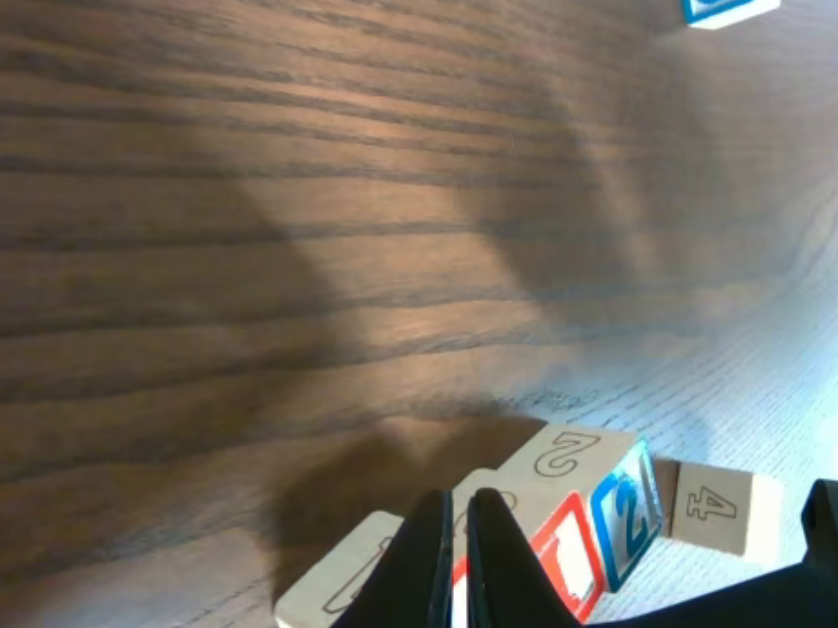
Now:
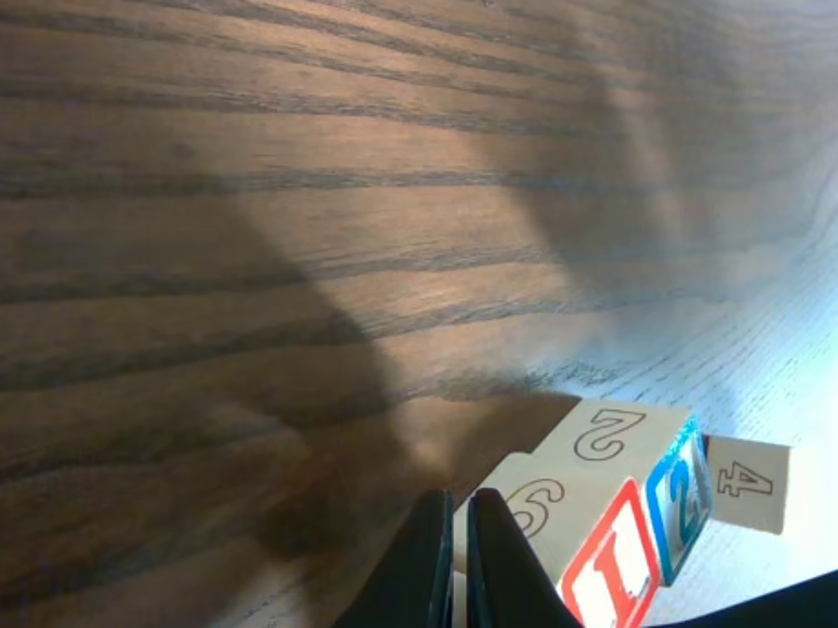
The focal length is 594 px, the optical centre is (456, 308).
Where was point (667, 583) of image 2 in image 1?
[613, 589]
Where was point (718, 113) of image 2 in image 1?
[691, 161]
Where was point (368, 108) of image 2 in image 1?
[352, 170]
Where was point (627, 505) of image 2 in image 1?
[571, 515]
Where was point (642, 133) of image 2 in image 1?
[612, 182]
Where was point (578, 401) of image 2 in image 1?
[544, 424]
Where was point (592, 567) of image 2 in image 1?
hidden
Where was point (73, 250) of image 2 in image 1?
[106, 290]
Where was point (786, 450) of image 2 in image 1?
[749, 476]
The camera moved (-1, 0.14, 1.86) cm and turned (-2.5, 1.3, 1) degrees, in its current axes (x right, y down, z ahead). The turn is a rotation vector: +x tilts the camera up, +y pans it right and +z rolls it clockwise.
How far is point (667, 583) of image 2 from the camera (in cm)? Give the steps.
Same point in image 1: (613, 589)
Lens distortion: small
With the camera's turn undone = (613, 589) rotated by (2.5, -1.3, -1) degrees = (600, 554)
Parallax in x = 600 - 667 = -67 px
Pixels from centre = 600 - 456 = 144 px
Depth = (focal length * move right - pixels from centre * move ahead) / parallax = (594 * (-1) - 144 * 1.86) / (-67) = (-594 - 267.84) / (-67) = -861.84 / (-67) = 12.9 cm
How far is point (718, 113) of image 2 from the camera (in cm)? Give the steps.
Same point in image 1: (691, 161)
Lens distortion: small
With the camera's turn undone = (691, 161) rotated by (2.5, -1.3, -1) degrees = (675, 131)
Parallax in x = 675 - 718 = -43 px
Pixels from centre = 675 - 456 = 219 px
Depth = (focal length * move right - pixels from centre * move ahead) / parallax = (594 * (-1) - 219 * 1.86) / (-43) = (-594 - 407.34) / (-43) = -1001.34 / (-43) = 23.3 cm
